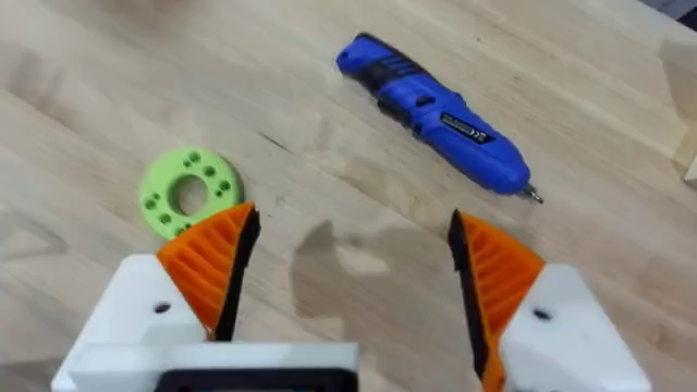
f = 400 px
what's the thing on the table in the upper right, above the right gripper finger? It's a blue and black handheld electric screwdriver with a metal bit at the tip.
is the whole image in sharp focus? No, it's a bit soft overall, and the white gripper part at the bottom edge is blurry.
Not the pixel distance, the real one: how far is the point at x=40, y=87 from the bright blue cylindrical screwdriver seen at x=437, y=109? approx. 38.1 cm
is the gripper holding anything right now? No, the jaws are open and empty.
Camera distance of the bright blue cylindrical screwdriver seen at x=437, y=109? approx. 35.1 cm
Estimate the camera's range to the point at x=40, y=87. approx. 38.8 cm
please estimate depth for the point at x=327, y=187 approx. 38.3 cm
